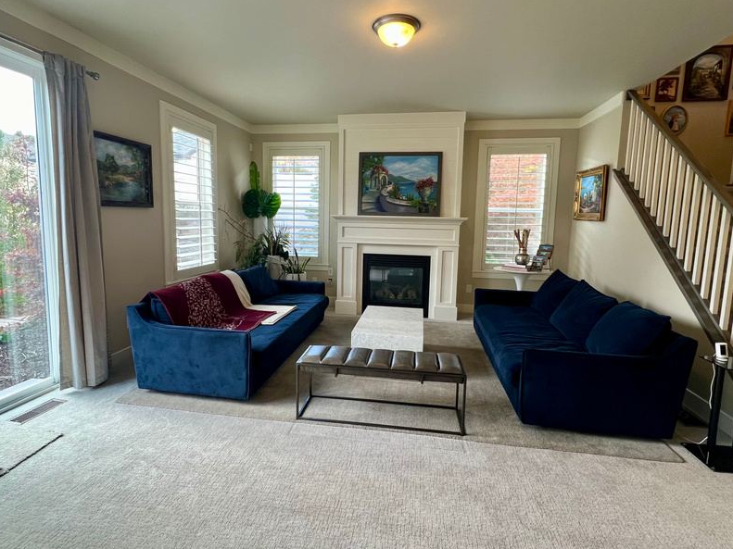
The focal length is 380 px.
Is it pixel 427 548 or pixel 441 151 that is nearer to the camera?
pixel 427 548

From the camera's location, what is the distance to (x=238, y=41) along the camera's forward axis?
2.89m

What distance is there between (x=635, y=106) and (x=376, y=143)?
2.87 metres

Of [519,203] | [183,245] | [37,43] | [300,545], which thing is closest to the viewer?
[300,545]

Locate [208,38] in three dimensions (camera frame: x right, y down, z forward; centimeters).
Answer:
(-123, -183, 284)

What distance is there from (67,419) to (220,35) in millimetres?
2919

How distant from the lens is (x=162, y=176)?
3789 mm

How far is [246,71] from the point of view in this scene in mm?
3514

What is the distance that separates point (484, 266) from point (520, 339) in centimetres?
239

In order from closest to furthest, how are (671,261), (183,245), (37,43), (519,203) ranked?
1. (37,43)
2. (671,261)
3. (183,245)
4. (519,203)

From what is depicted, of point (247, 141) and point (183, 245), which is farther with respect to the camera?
point (247, 141)

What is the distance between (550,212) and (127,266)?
506 cm

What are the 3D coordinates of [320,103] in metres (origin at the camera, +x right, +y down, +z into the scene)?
(-0.57, -2.09, 4.52)

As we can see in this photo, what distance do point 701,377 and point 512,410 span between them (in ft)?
4.66

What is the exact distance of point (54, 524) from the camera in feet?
5.48

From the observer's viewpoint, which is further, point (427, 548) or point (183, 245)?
point (183, 245)

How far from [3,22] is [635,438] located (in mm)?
4826

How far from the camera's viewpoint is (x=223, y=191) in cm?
498

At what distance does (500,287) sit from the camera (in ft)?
18.0

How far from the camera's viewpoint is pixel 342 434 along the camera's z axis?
244cm

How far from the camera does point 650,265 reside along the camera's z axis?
11.0 ft

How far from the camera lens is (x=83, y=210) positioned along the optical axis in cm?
279

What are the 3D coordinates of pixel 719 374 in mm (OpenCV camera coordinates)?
(2066, 580, 2287)
